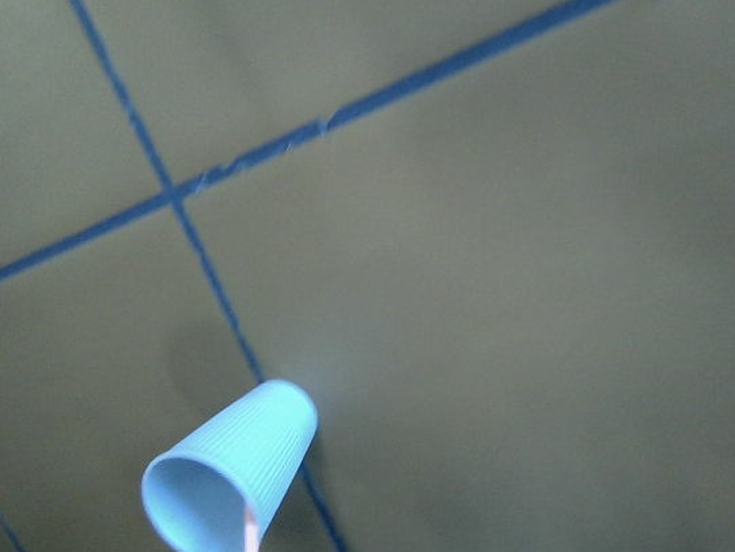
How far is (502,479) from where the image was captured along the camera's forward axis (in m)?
0.42

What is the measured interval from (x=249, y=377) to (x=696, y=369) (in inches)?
11.72

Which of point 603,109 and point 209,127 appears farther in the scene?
point 209,127

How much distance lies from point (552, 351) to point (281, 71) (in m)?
0.23

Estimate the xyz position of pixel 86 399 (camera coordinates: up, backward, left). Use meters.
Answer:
(-0.105, -0.541, 0.240)

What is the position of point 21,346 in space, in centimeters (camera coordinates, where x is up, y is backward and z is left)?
(-6.0, -54.6, 29.8)

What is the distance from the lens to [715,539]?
37.9 cm

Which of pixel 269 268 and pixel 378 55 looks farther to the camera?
pixel 269 268

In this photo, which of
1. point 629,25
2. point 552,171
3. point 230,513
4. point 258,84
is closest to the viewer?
point 629,25

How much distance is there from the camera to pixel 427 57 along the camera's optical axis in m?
0.34

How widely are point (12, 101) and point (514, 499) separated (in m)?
0.45

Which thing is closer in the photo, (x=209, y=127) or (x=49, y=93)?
(x=209, y=127)

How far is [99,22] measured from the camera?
0.40 meters

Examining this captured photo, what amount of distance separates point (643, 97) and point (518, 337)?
15.1cm

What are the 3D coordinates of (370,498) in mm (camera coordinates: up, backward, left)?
(-166, -467, -2)

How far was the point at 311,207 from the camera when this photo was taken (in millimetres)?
397

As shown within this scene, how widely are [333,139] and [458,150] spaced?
0.08 m

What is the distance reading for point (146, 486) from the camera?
386 millimetres

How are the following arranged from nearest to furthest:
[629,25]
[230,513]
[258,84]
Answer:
[629,25] < [258,84] < [230,513]

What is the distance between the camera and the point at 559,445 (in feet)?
1.30

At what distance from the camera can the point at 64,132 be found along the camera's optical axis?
445 millimetres

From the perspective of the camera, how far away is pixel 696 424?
1.175 feet

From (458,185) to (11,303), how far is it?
39.6 centimetres
